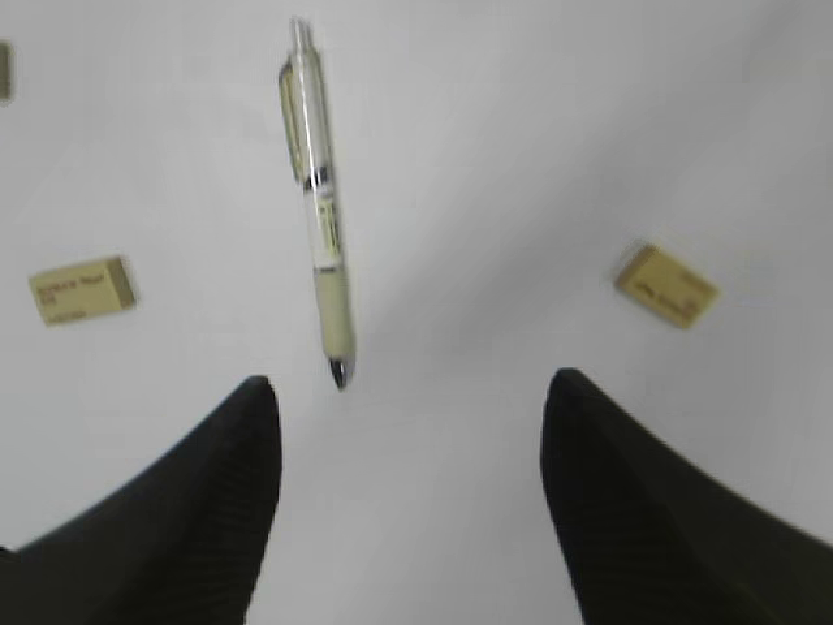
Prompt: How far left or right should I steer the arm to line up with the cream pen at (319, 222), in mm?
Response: Left 33 mm.

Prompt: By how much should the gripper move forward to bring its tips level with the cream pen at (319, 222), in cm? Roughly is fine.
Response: ~13 cm.

